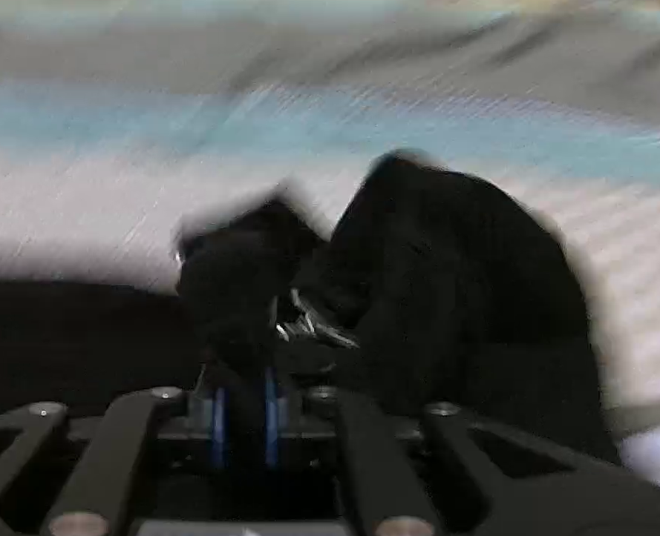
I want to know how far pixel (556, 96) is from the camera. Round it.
53 centimeters.
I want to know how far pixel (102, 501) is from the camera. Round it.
6 centimeters.
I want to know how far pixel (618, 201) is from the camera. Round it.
44 centimeters.
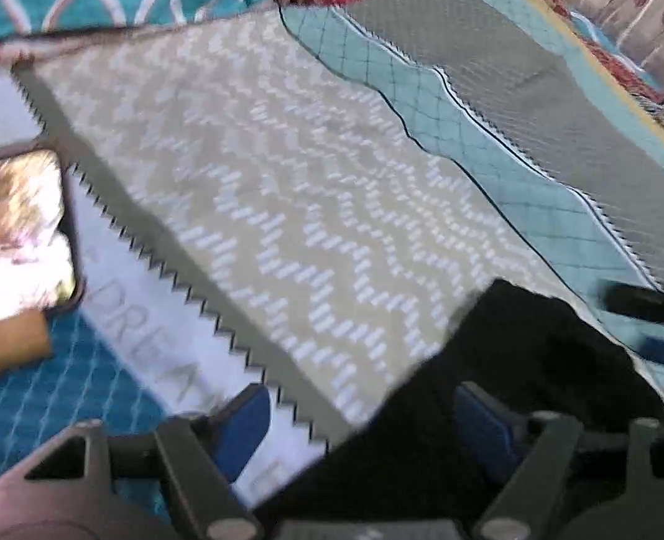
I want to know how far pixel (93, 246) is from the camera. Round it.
19 centimeters.
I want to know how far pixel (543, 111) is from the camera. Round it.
43 centimeters.
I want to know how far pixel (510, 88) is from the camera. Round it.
43 centimeters.
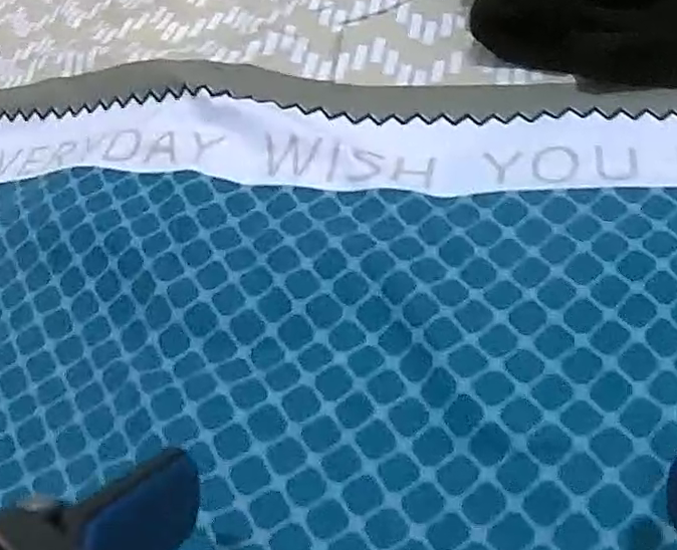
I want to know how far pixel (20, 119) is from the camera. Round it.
33 centimeters.
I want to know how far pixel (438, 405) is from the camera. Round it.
19 centimeters.
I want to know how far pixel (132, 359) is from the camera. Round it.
23 centimeters.
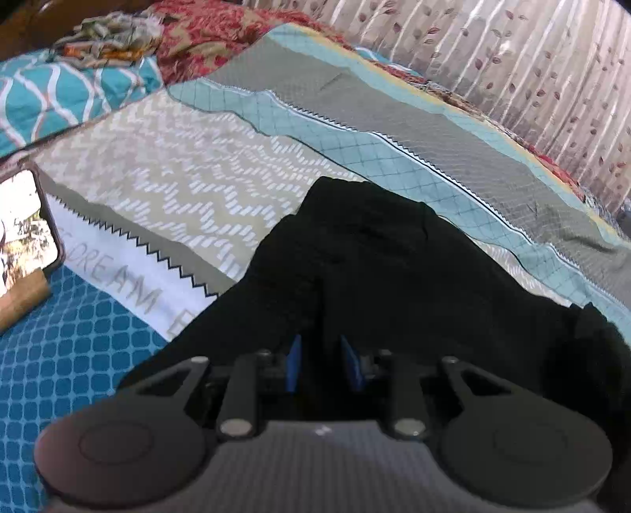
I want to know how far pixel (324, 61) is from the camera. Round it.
48 centimeters.
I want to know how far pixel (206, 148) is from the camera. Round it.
29 centimeters.
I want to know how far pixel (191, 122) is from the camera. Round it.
33 centimeters.
